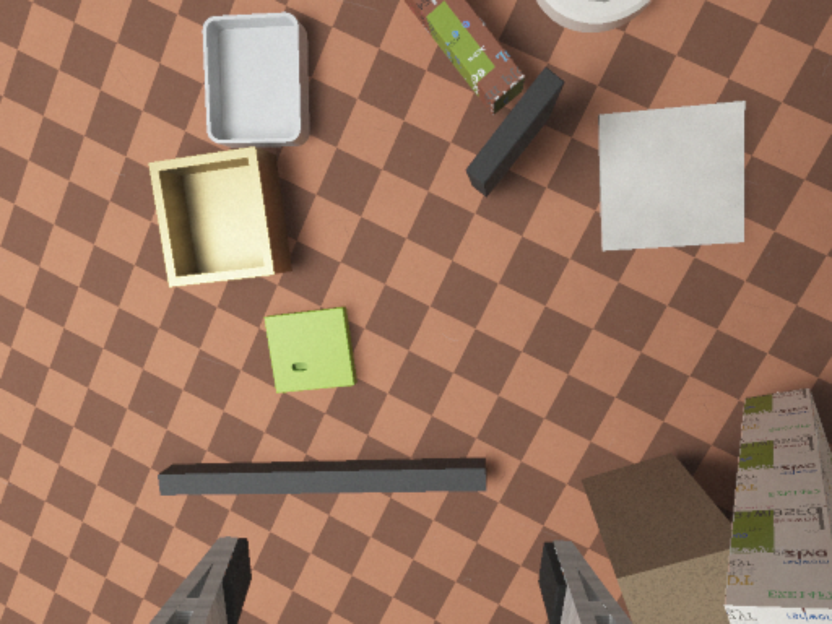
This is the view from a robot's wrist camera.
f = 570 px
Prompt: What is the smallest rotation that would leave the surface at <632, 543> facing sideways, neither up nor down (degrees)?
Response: 0

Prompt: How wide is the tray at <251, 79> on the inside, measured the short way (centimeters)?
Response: 6.5

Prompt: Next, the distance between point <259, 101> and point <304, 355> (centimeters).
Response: 19.0

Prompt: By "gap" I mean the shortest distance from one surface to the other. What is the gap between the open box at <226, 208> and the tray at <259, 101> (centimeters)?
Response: 0.6

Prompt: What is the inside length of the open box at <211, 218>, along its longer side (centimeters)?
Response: 7.5

